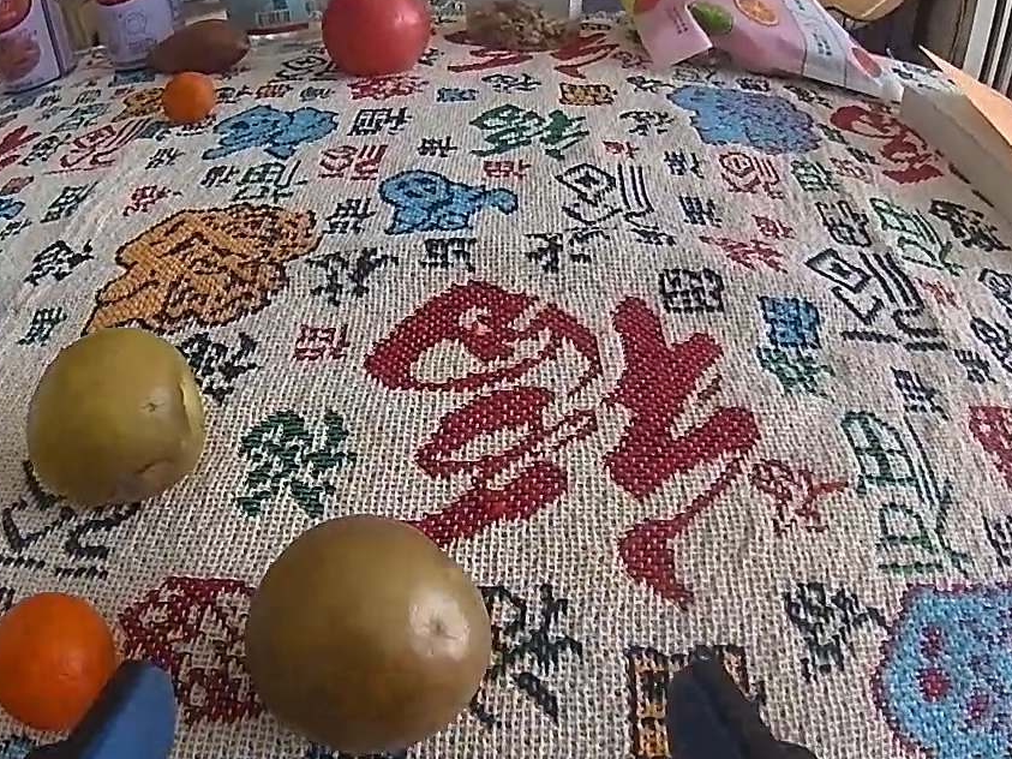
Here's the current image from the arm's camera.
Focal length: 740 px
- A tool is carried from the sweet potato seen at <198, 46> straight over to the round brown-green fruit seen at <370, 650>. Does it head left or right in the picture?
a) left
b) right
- b) right
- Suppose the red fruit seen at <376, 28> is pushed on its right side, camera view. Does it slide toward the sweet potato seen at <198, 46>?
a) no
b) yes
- b) yes
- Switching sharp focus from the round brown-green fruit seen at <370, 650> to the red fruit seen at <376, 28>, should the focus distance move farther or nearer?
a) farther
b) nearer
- a) farther
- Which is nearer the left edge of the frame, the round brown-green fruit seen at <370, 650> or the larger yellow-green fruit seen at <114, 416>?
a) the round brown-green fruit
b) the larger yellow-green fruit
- b) the larger yellow-green fruit
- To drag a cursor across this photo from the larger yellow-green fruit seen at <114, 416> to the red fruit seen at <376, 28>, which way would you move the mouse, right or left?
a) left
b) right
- b) right
